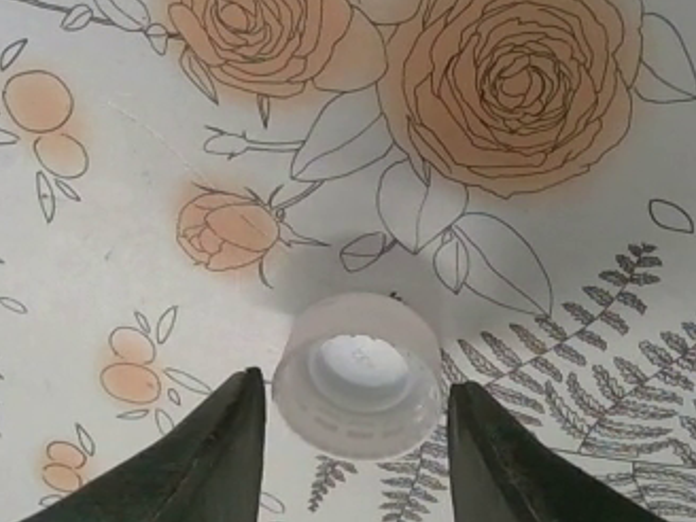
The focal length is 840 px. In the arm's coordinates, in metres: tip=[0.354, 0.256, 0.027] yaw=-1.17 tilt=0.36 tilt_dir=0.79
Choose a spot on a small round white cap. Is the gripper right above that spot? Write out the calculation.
Small round white cap: at (357, 370)
Where the gripper would land: (358, 378)
Gap right in the image ~ 0.000 m
Gap up in the image ~ 0.001 m
Image right, in the arm's axes = (cos(yaw), sin(yaw)) = (cos(-1.17), sin(-1.17)) = (0.390, -0.921)
Image up, in the arm's axes = (-sin(yaw), cos(yaw)) = (0.921, 0.390)
Move = gap right * image right + gap up * image up = 0.000 * (0.390, -0.921) + 0.001 * (0.921, 0.390) = (0.001, 0.000) m
Target = tip + move = (0.354, 0.256) + (0.001, 0.000) = (0.355, 0.256) m
Length of the move = sqrt(0.001**2 + 0.000**2) = 0.001 m
Lined up (within 0.02 m)? 0.001 < 0.02, so yes
